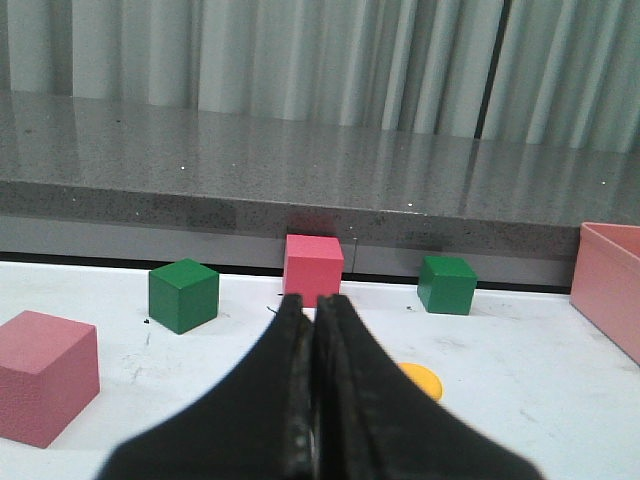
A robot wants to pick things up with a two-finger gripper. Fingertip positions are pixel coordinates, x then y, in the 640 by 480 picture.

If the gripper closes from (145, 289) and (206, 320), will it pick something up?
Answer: Yes

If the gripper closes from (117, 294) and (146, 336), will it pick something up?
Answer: No

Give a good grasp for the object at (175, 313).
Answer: [[146, 289], [211, 317]]

